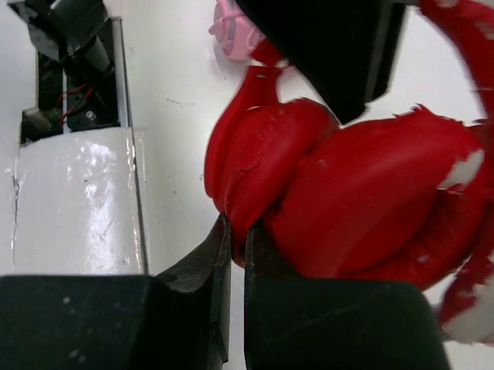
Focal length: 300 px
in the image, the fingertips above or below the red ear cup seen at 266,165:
below
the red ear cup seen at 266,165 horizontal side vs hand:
right
